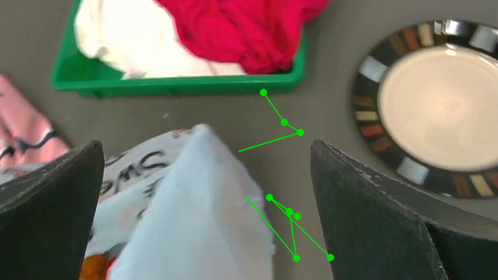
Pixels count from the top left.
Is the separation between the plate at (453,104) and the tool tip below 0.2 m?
nope
